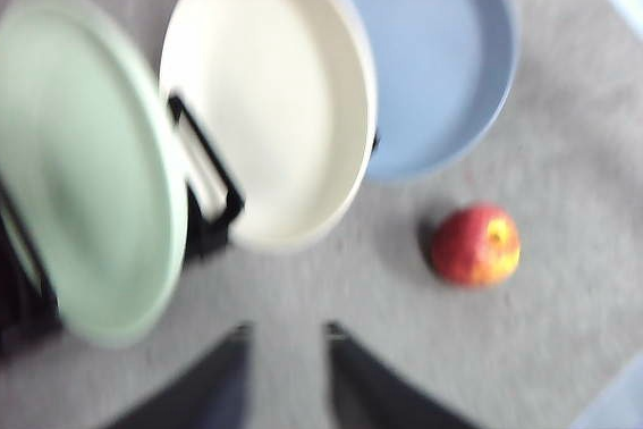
<question>Keeping the apple where it is, which way must the green plate @ x=82, y=149 be moved to reach it, right or left?</question>
<answer>right</answer>
<question>which direction does the blue plate @ x=437, y=17 need to be dragged to reach the green plate @ x=82, y=149, right or left?</question>
<answer>left</answer>
<question>The green plate @ x=82, y=149 stays where it is. Does the blue plate @ x=437, y=17 need to move up or down in the image to get there?</question>
<answer>down</answer>
<question>Which way in the image, up or down, should the robot move the apple to put it at the blue plate @ x=437, y=17?</question>
<answer>up</answer>
<question>Does a forward translation of 28 cm carry the gripper's fingertips past the point level with the blue plate @ x=437, y=17? (yes/no)</question>
<answer>No</answer>
